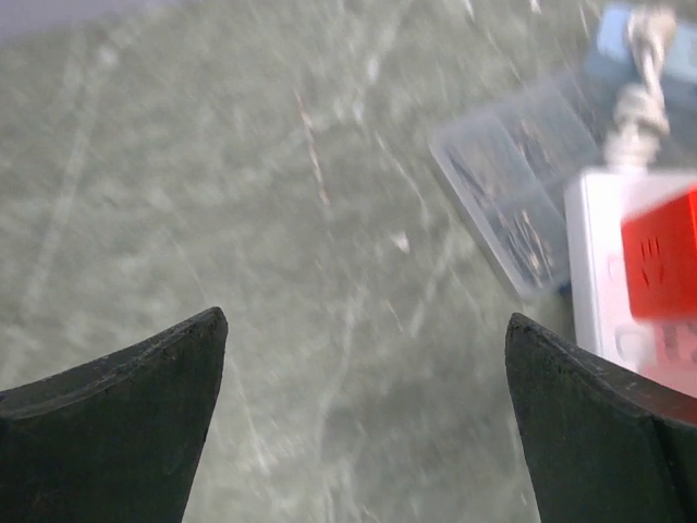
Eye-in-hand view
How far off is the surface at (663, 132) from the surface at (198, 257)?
32.2 centimetres

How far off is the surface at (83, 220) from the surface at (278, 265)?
15.3 centimetres

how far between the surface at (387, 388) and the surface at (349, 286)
7.7 centimetres

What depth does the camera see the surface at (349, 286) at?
34.1 centimetres

